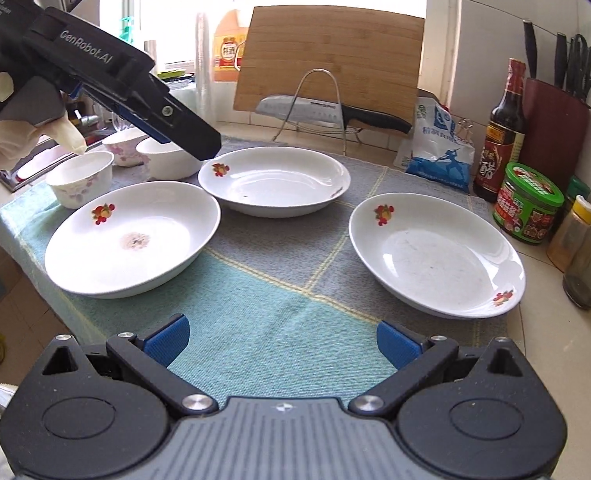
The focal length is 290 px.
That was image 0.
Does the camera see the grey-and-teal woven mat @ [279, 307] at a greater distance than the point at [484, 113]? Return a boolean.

False

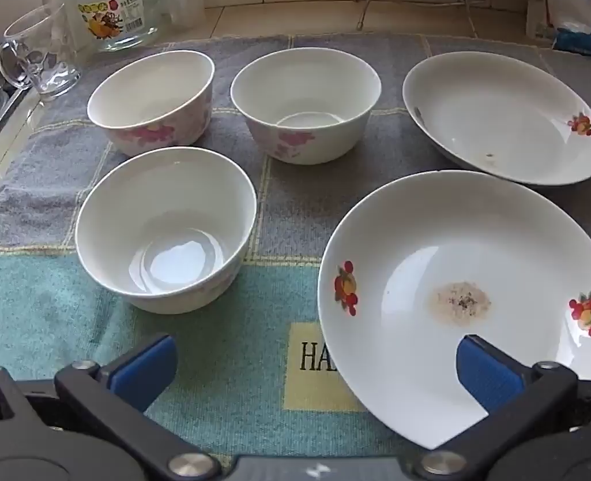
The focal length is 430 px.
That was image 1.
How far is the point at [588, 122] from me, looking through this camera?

Approximately 303mm

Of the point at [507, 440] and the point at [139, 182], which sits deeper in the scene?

The point at [139, 182]

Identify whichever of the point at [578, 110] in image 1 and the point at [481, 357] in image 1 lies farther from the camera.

The point at [578, 110] in image 1

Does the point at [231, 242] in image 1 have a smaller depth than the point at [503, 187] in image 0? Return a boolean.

True

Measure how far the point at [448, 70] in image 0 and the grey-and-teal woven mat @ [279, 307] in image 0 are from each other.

Approximately 605mm

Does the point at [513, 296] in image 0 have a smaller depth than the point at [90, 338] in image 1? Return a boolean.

True

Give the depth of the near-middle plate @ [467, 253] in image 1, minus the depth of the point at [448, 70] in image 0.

-225mm

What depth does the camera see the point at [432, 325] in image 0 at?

Approximately 203mm

